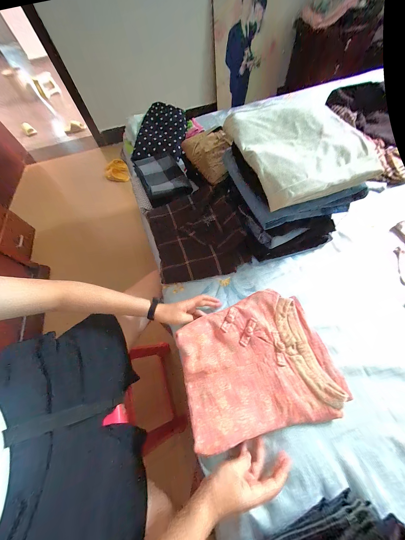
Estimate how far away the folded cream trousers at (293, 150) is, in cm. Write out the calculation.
Opposite edges: (224, 123), (381, 172)
Real size ≈ 36.0 cm
Size in the image = √((381 − 224)² + (172 − 123)²) = 164 px
Focal length ≈ 180 px
Depth = focal length × real size / size in the image = 180 × 36.0 / 164 = 39.5 cm
